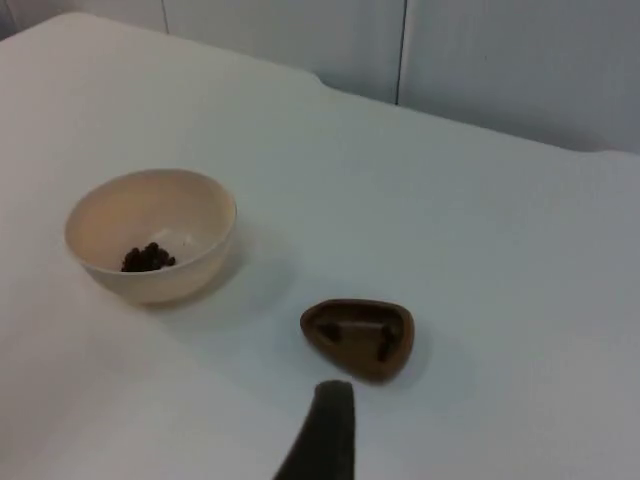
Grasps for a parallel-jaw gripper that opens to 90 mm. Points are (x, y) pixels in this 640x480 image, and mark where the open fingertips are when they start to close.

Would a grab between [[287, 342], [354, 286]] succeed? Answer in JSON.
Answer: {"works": false, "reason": "slips"}

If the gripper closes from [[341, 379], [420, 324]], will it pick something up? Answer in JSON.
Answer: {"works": true}

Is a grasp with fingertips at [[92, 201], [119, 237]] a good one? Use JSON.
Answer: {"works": true}

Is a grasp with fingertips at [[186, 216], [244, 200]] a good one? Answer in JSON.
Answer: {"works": true}

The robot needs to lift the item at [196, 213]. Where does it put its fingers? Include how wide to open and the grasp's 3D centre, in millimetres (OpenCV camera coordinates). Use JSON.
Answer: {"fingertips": [[64, 271], [167, 247]], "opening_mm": 90, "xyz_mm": [-181, 2, 551]}

